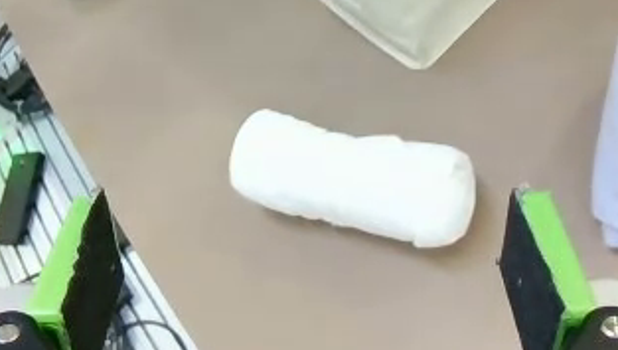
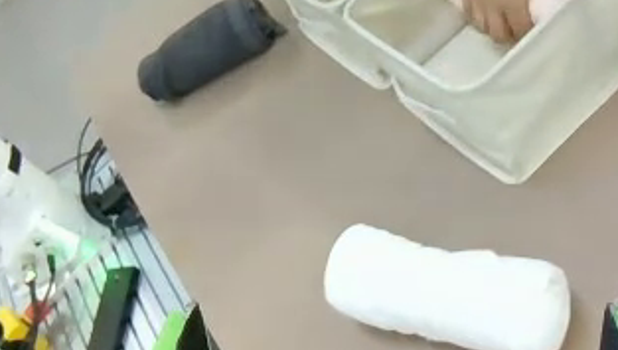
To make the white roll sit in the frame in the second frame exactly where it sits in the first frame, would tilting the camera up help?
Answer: No
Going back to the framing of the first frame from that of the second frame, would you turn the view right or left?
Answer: Right
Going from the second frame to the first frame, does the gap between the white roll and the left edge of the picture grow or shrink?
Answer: Shrink
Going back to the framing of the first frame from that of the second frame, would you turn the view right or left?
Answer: Right
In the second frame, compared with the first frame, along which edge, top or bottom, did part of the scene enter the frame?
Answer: Top
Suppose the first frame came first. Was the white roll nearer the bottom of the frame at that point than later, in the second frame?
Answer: No
